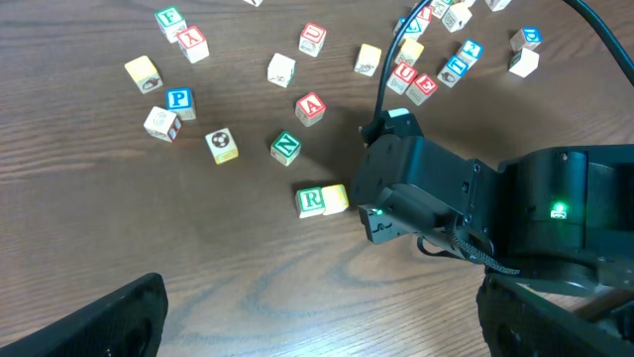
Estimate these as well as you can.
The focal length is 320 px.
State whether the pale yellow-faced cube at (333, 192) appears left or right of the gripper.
Right
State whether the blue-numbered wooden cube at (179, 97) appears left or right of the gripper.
Left
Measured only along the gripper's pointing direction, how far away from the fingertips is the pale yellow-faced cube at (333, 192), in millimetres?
283 millimetres
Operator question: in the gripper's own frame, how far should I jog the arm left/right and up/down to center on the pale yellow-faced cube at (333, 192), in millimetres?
Right by 18 millimetres and down by 120 millimetres
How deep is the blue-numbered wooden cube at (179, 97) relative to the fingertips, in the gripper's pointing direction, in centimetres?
33.6 centimetres
